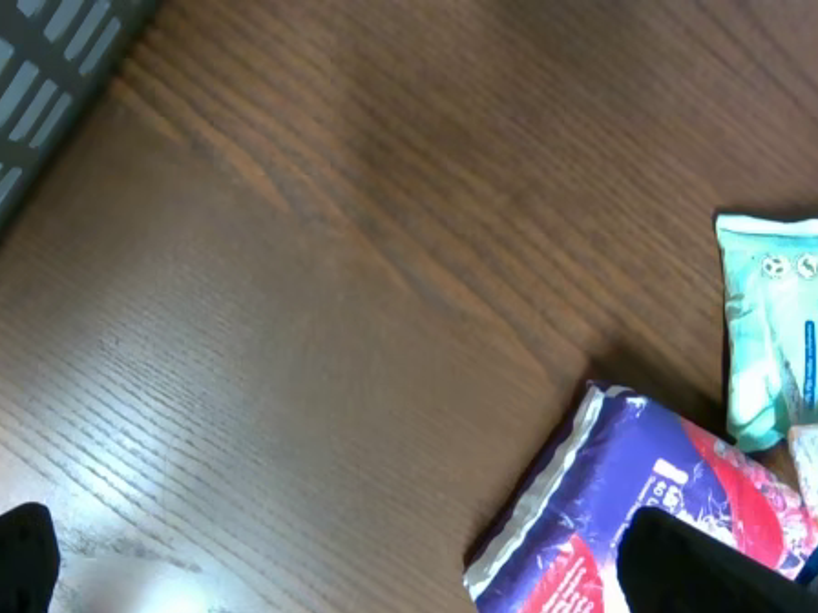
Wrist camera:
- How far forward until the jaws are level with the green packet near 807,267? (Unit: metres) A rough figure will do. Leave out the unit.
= 0.21
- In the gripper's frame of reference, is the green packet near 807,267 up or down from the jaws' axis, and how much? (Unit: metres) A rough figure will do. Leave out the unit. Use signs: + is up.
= -0.03
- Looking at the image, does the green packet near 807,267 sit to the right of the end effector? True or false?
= True.
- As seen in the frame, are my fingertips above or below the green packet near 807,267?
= Below.
